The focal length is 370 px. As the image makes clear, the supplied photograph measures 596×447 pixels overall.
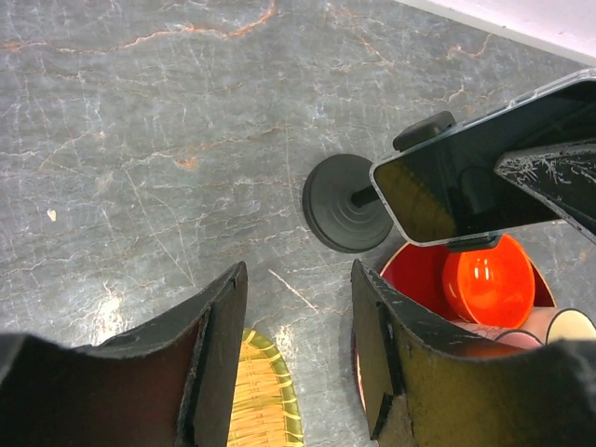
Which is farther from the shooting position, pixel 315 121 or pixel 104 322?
pixel 315 121

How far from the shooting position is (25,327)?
11.66 inches

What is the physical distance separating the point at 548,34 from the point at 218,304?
0.739 metres

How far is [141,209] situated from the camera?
1.117ft

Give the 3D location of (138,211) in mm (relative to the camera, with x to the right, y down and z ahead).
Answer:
(-154, -12, 339)

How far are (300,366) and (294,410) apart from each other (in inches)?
1.93

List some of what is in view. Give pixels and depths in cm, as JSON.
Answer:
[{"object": "table", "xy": [141, 140], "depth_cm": 35.0}, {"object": "phone", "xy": [466, 182], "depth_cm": 22.3}, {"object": "mat", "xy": [256, 396], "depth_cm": 33.5}, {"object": "stand", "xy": [345, 199], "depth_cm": 40.0}, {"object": "red tray", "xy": [410, 265], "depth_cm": 42.9}]

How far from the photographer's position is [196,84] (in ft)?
1.237

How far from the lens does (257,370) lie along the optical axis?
332 mm

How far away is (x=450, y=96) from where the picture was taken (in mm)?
499

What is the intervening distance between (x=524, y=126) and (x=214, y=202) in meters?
0.272

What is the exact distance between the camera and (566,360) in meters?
0.033

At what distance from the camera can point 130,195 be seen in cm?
33.9

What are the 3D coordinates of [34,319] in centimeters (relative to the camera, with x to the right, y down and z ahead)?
(-22.2, 7.9, 29.9)

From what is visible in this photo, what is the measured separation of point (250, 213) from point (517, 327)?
0.314 metres

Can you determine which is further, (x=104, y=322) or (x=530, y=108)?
(x=104, y=322)

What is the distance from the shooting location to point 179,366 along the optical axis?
6.8cm

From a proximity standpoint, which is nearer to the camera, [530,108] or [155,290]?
[530,108]
